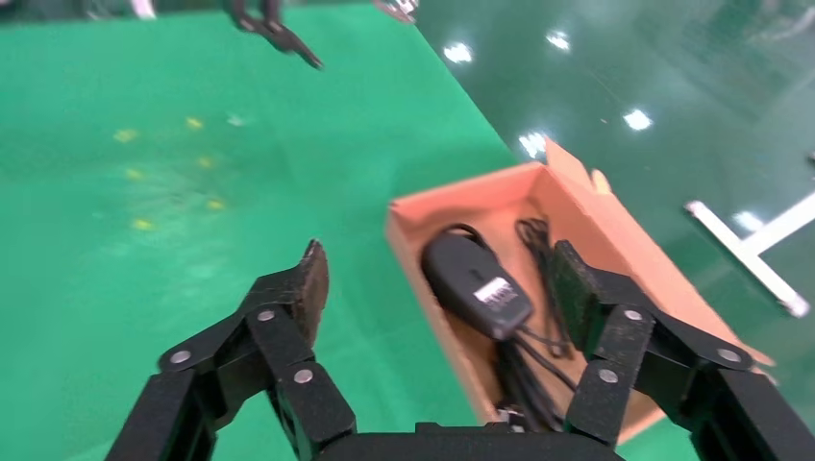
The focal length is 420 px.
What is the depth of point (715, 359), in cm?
9.2
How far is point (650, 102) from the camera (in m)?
2.002
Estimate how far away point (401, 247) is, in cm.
38.6
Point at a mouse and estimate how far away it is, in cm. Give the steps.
Position in the image: (476, 283)
Edges: (433, 239), (512, 333)
Apparent span = sqrt((512 - 433)^2 + (333 - 239)^2) = 123 px
True span: about 10.1 cm
Distance from the camera = focal length * true span / apparent span = 420 * 10.1 / 123 = 34.5 cm
